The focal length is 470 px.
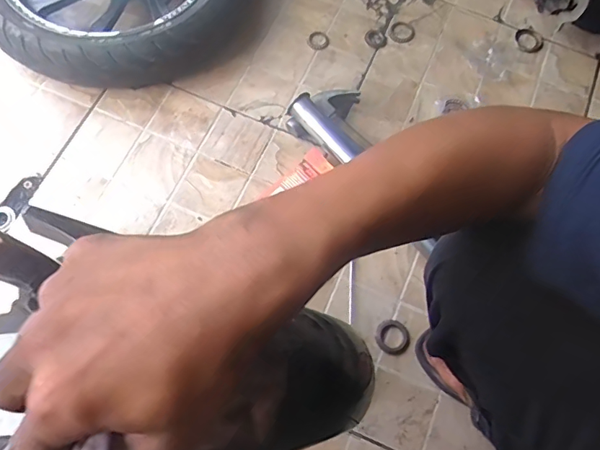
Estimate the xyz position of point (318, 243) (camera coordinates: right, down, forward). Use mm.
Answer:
(8, 8, 212)

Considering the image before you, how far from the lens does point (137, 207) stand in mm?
772

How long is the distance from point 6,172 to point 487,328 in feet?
2.59

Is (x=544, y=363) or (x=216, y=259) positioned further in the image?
(x=544, y=363)

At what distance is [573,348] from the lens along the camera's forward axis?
307 mm

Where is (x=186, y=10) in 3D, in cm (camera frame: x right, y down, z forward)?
(-19.4, -36.7, 80.9)

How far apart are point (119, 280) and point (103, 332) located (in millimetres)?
24

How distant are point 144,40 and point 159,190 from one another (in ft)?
0.81

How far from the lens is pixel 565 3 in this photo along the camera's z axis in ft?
2.81

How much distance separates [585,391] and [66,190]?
76.1cm

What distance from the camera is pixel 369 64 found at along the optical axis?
85.9 cm

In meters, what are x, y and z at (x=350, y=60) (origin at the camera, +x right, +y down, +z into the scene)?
(0.097, -0.312, 0.890)

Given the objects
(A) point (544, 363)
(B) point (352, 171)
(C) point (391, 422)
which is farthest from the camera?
(C) point (391, 422)

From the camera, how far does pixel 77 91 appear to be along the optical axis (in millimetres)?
840

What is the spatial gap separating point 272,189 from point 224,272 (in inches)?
23.77

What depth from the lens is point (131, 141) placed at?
0.82 metres

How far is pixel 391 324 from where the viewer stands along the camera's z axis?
0.72 m

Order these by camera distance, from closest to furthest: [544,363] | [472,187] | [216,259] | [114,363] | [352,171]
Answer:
[114,363] < [216,259] < [352,171] < [472,187] < [544,363]

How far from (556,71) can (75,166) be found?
914 millimetres

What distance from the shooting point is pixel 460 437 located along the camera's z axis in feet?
2.21

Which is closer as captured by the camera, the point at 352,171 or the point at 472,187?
the point at 352,171

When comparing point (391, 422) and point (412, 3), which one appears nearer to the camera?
point (391, 422)

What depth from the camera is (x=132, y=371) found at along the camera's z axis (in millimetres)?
178
